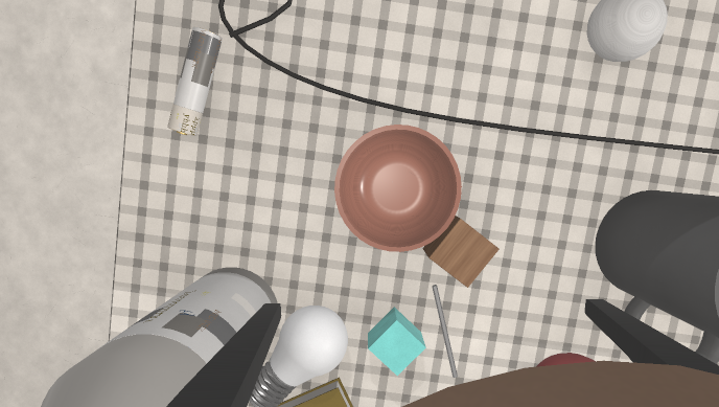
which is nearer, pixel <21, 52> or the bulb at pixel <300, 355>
The bulb at pixel <300, 355>.

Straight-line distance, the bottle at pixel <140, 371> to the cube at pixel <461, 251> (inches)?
7.3in.

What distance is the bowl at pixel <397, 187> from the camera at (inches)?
11.8in.

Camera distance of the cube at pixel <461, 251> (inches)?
10.8in.

